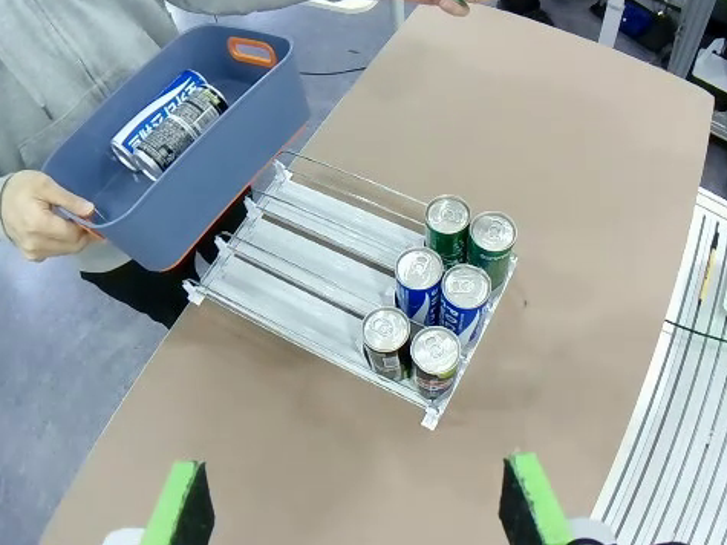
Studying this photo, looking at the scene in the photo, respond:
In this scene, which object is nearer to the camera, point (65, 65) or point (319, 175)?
point (65, 65)

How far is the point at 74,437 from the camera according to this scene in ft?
5.141

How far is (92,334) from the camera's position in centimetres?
173.8

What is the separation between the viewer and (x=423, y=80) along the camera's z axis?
901 millimetres

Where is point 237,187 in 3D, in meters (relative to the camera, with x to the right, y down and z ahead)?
(-0.132, -0.090, 0.568)

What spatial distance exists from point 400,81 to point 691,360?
0.669m

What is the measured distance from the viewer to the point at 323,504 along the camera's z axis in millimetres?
608

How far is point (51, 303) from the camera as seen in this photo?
5.943 ft

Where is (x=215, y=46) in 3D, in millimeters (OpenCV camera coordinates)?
(-185, -285, 637)

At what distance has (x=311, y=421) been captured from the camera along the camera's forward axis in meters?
0.655

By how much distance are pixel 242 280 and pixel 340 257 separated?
139 millimetres

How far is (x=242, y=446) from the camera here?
0.648 m

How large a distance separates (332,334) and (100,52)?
45.6cm

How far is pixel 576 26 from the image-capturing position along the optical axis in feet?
7.283

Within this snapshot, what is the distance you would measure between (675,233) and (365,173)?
477mm

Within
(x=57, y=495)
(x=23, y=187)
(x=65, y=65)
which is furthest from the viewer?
(x=57, y=495)

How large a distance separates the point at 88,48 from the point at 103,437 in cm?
49.9

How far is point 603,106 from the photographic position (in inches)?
33.26

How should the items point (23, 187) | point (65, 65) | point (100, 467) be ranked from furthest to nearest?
point (100, 467) → point (65, 65) → point (23, 187)

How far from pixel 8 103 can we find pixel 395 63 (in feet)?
2.104

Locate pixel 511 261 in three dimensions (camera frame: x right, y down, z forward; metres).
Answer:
(0.182, -0.015, 0.661)

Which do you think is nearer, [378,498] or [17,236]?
[17,236]
